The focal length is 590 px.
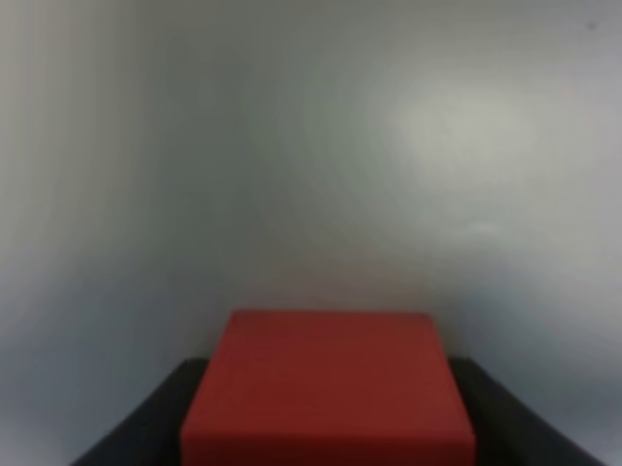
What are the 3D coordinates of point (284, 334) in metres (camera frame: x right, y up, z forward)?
(-0.006, -0.018, 0.111)

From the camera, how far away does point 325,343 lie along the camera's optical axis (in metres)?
0.107

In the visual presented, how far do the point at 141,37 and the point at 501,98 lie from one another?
0.216ft

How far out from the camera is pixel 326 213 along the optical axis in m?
0.116

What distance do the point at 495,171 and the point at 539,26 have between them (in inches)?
1.02

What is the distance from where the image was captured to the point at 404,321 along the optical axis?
0.387 ft

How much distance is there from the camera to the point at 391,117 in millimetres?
109

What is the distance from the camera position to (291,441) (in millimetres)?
84

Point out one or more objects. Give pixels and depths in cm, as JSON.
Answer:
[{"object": "red block", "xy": [329, 389], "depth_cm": 9.4}]

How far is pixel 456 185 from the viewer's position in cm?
11.2

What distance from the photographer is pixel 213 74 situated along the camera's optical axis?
0.109 metres

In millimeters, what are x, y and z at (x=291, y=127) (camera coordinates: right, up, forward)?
(-5, 21, 111)

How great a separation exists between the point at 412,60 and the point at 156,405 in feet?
0.243

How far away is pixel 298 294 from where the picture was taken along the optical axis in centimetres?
12.2

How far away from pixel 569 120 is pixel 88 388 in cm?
11.5
